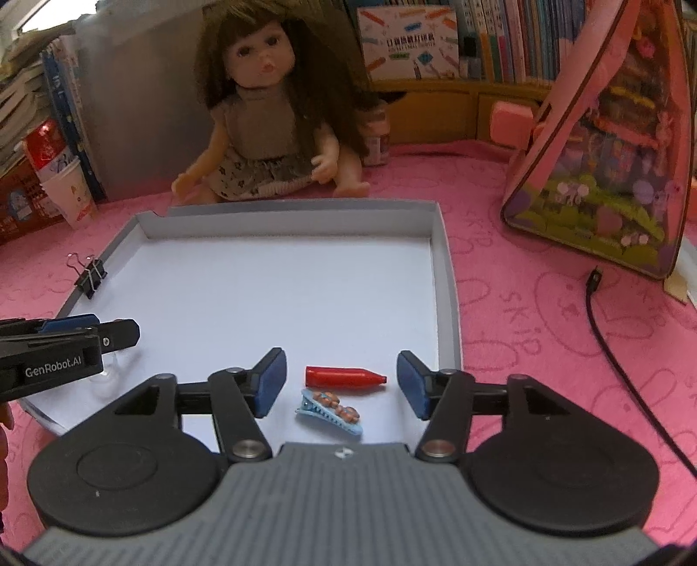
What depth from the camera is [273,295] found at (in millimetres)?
233

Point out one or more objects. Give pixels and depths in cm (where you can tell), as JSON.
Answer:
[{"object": "black cable", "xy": [618, 368]}, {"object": "blue hair clip", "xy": [329, 410], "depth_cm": 15.6}, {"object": "pink toy bag", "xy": [610, 165], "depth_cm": 18.0}]

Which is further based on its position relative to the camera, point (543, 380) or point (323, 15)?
point (323, 15)

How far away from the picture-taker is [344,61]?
276 millimetres

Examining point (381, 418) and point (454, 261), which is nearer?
point (381, 418)

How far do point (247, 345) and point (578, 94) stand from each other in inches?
11.33

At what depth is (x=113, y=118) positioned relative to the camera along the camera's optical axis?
0.345m

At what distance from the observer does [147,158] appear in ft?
1.267

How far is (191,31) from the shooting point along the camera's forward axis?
0.938ft

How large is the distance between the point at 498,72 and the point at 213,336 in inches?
17.01

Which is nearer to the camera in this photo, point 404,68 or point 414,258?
point 414,258

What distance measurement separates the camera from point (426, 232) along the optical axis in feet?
0.835

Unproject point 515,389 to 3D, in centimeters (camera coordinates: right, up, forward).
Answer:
(4.8, -3.1, 7.8)

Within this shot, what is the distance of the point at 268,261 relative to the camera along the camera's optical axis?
0.259 meters

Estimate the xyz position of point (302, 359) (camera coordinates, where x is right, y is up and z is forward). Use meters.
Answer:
(-0.026, -0.050, 0.194)

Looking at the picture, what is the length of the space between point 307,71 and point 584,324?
32.3 centimetres

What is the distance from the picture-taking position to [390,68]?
326 millimetres

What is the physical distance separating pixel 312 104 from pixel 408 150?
0.466 feet
